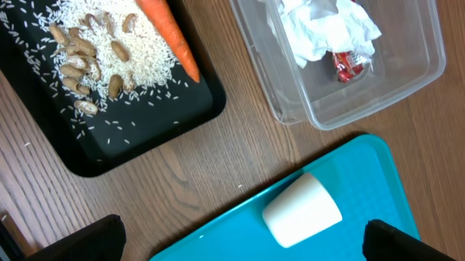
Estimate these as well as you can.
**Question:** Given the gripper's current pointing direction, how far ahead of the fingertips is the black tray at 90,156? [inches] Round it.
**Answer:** 7 in from the fingertips.

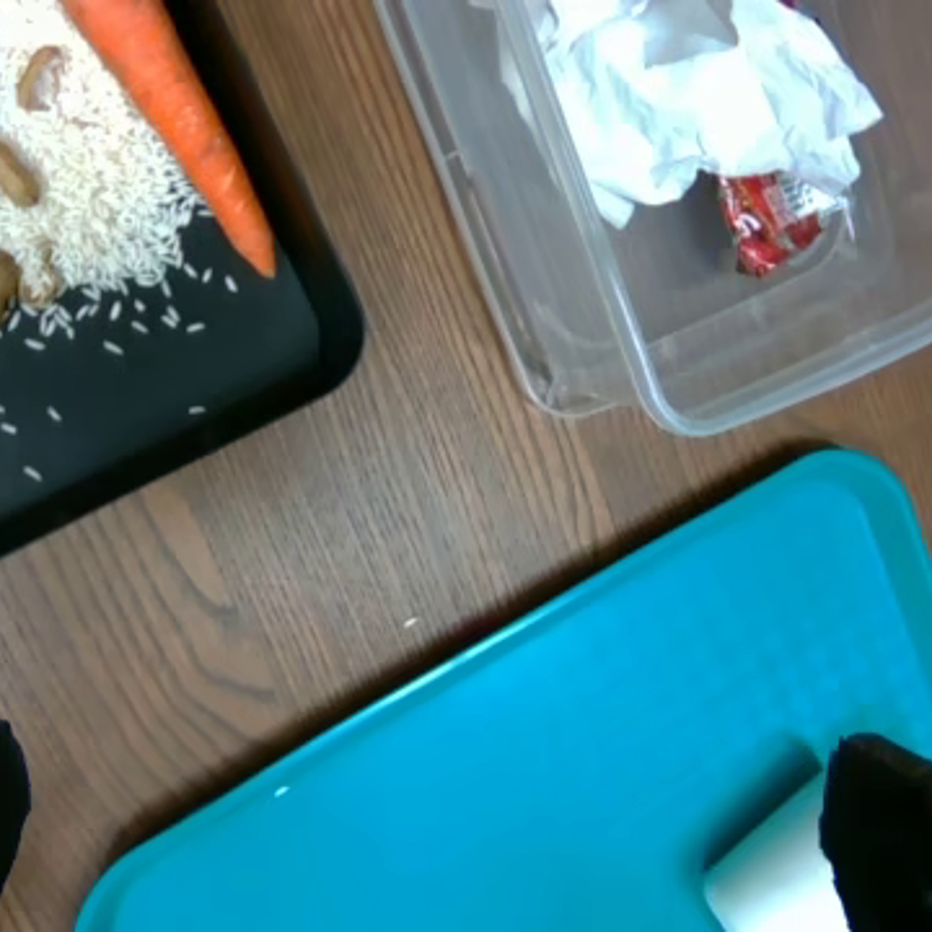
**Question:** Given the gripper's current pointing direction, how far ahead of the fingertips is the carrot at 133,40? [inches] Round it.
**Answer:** 9 in from the fingertips.

